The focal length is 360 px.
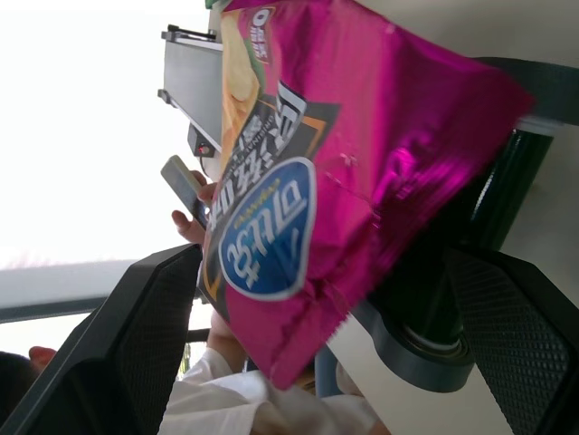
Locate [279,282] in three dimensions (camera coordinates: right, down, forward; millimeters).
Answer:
(-3, 17, 96)

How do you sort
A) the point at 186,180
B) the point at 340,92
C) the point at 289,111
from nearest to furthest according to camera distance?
the point at 340,92
the point at 289,111
the point at 186,180

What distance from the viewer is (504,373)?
7.3cm

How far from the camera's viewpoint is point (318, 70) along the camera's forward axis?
94 millimetres

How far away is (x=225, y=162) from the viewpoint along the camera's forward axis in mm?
164

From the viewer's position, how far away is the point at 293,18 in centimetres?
10.5

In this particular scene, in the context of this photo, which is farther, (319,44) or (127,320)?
(319,44)

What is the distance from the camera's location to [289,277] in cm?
9.2

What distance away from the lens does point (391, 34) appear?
6.7cm

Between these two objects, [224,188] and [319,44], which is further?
[224,188]

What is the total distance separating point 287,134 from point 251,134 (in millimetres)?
33

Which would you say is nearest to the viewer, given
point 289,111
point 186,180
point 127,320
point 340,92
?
point 127,320

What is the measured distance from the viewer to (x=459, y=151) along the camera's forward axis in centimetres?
6.6

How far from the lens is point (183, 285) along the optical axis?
0.089 m

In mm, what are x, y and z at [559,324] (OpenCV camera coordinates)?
(47, 18, 61)

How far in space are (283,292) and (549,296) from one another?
2.29 inches

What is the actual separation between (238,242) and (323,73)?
60 millimetres

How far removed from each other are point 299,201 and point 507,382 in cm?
6.0

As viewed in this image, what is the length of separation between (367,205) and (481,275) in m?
0.033

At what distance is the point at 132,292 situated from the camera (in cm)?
7.0

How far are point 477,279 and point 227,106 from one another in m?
0.132

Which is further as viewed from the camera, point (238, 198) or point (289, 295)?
point (238, 198)

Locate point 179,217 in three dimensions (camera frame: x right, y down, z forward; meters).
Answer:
(-0.149, -0.005, 0.483)
